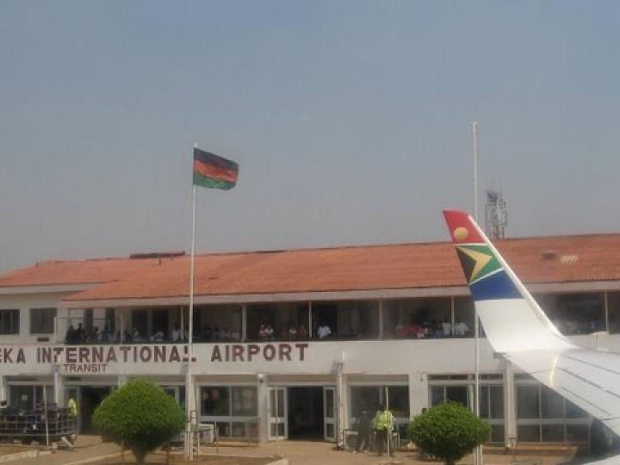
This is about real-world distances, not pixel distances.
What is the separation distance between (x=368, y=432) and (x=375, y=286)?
408 cm

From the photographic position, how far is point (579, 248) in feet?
97.2

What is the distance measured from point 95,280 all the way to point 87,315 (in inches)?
62.0

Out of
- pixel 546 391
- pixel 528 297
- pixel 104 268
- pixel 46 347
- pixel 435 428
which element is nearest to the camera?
pixel 528 297

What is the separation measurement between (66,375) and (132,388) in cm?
837

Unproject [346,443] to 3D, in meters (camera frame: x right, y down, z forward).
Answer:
(0.96, 5.55, 26.03)

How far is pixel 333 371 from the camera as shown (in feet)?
86.9

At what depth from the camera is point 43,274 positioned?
3838cm

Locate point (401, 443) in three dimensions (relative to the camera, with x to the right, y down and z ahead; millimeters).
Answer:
(2356, 5432, 25422)

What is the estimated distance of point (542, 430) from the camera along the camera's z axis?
24.3 m

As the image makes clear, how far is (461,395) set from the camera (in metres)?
25.1

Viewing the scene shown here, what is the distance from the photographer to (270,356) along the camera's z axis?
27.4 meters

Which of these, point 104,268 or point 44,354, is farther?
point 104,268

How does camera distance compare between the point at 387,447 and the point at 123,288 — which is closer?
the point at 387,447

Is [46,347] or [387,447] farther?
[46,347]

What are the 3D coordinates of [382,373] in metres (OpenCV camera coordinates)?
(1.90, 3.68, 25.86)

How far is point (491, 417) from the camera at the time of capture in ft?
81.7

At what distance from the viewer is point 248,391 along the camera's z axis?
27929 millimetres

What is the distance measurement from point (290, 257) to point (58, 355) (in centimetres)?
863

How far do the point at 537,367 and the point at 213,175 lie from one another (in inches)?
700

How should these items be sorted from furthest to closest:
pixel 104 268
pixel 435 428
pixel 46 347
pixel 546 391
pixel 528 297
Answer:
1. pixel 104 268
2. pixel 46 347
3. pixel 546 391
4. pixel 435 428
5. pixel 528 297

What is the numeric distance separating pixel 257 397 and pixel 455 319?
589 cm

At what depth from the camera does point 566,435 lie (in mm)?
24001
